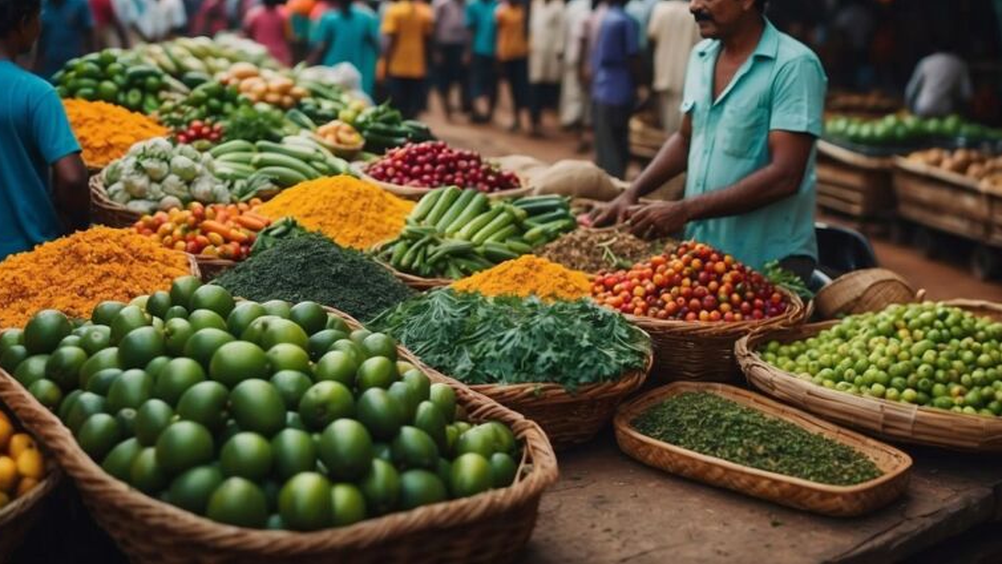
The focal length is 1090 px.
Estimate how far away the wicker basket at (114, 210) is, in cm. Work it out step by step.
Endpoints: (89, 177), (137, 222)
Physical size ≈ 31.6 cm
Size in the image = sqrt((137 - 89)^2 + (222 - 177)^2) = 66 px
Depth = focal length * physical size / size in the image = 1090 * 31.6 / 66 = 521.9 cm
